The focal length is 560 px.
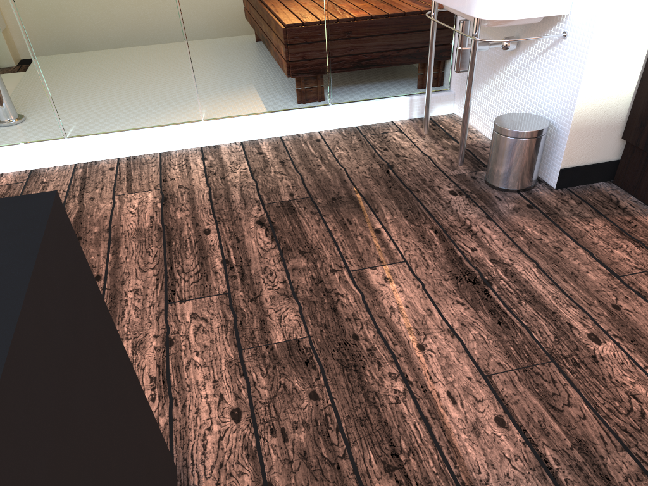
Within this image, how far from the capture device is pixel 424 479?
1316 millimetres

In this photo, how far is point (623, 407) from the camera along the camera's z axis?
4.76ft

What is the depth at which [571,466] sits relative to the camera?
1.32 m

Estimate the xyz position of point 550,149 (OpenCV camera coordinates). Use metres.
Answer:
(0.97, -0.49, 2.39)

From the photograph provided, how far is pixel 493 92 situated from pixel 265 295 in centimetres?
166

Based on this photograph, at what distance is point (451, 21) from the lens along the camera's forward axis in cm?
293

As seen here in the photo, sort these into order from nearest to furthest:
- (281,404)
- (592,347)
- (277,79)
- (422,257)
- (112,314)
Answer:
(281,404) < (592,347) < (112,314) < (422,257) < (277,79)

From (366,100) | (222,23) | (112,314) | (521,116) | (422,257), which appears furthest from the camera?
(366,100)

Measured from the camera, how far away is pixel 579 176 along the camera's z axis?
2393mm

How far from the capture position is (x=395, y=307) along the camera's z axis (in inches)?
71.2

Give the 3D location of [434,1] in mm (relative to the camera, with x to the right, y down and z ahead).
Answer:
(492, -1176, 2499)

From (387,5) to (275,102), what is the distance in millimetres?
741

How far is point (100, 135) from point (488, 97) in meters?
1.97

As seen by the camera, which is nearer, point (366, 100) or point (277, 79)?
point (277, 79)

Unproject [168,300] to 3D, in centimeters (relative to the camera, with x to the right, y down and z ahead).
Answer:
(-52, 12, 189)

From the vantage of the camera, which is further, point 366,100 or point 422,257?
point 366,100

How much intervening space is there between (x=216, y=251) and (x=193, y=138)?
1.05 metres

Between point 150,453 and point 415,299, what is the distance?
1007mm

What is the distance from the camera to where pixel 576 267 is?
1.94 metres

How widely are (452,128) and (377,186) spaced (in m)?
0.79

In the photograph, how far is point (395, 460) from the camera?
1.36 meters

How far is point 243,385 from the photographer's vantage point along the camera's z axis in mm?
1573

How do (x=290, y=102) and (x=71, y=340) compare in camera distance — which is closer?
(x=71, y=340)
